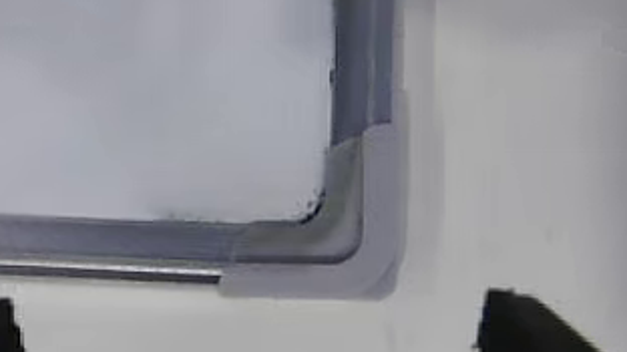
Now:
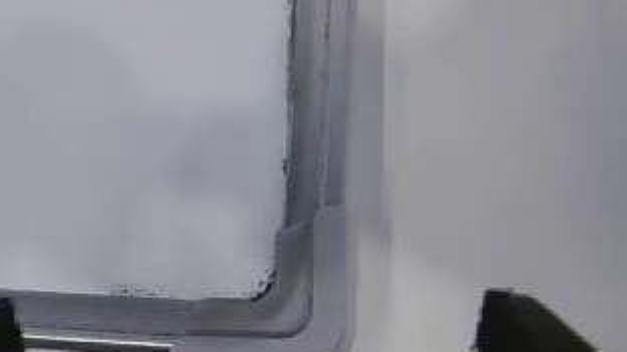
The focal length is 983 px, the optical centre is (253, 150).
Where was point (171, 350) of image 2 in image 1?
[221, 278]
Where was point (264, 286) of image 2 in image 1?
[313, 207]
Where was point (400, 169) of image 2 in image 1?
[453, 73]
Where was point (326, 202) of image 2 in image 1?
[374, 116]
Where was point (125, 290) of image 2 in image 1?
[170, 211]
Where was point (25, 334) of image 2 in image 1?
[72, 264]
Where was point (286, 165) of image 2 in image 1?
[332, 77]
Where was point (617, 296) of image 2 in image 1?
out of view
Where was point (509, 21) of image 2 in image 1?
out of view
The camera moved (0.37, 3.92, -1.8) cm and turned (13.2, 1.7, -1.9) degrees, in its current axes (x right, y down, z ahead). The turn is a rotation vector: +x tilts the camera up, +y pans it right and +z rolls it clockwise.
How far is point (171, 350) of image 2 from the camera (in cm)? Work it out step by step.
Match in image 1: (221, 278)
Lens distortion: small
Without the rotation = (221, 278) rotated by (-13.2, -1.7, 1.9) degrees = (180, 518)
Disparity in y = 518 - 350 = 168 px
Pixels from centre = 518 - 150 = 368 px
Depth = (focal length · move down - pixels from centre · move ahead) / disparity = (983 · 3.92 - 368 · (-1.8)) / 168 = (3853.36 - (-662.4)) / 168 = 4515.76 / 168 = 26.9 cm
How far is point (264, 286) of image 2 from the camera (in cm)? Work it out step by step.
Match in image 1: (313, 207)
Lens distortion: small
Without the rotation = (313, 207) rotated by (-13.2, -1.7, 1.9) degrees = (280, 443)
Disparity in y = 443 - 286 = 157 px
Pixels from centre = 443 - 150 = 293 px
Depth = (focal length · move down - pixels from centre · move ahead) / disparity = (983 · 3.92 - 293 · (-1.8)) / 157 = (3853.36 - (-527.4)) / 157 = 4380.76 / 157 = 27.9 cm
